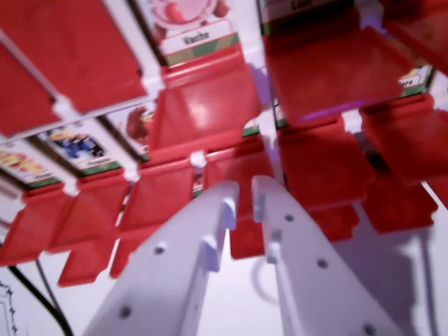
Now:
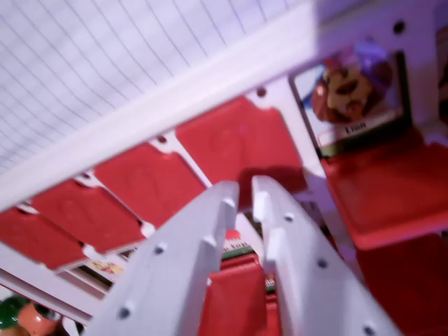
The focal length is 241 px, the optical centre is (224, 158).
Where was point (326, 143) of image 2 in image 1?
[271, 18]
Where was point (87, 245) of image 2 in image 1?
out of view
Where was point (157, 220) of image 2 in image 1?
[75, 94]
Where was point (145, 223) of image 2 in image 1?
[59, 99]
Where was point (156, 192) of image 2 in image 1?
[71, 52]
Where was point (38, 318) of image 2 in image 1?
out of view
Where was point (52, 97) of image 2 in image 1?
out of view
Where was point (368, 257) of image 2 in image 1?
[290, 148]
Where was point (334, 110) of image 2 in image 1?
out of view
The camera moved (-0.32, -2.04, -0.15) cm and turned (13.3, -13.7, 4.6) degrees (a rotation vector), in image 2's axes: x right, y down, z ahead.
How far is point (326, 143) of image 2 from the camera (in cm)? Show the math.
Same point in image 1: (271, 18)
Lens distortion: small
Corrected for the turn = (271, 18) rotated by (-13.3, 13.7, -4.6) degrees = (317, 73)
Disparity in y = 73 - 143 = -70 px
Pixels from centre = 73 - 158 = -85 px
Depth = (focal length × move down - pixels from centre × move ahead) / disparity = (241 × (-2.04) - (-85) × (-0.15)) / (-70) = (-491.64 - 12.75) / (-70) = -504.39 / (-70) = 7.2 cm
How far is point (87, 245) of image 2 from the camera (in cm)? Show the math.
Same point in image 1: out of view, so can't triangulate
Depth by eye ≈ 10.1 cm
